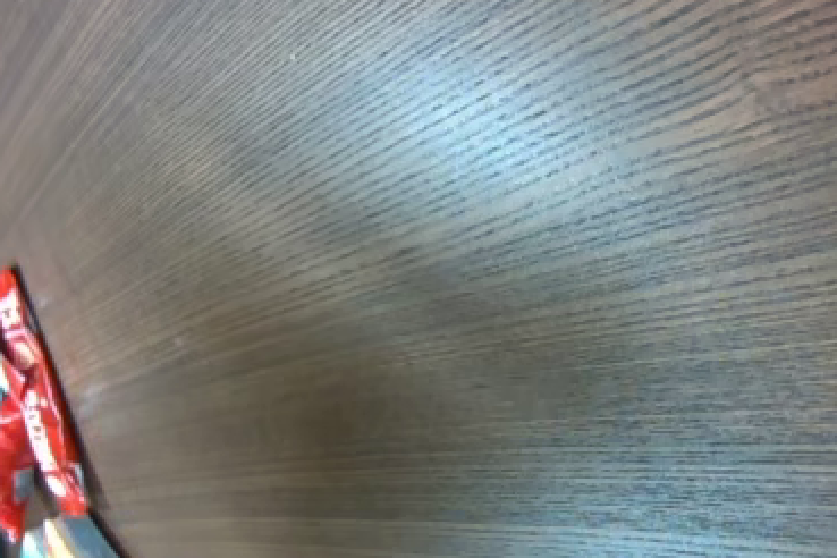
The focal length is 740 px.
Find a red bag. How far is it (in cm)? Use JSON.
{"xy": [51, 432], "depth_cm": 43.7}
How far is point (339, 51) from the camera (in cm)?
21.2
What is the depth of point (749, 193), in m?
0.15
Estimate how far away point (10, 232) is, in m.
0.42
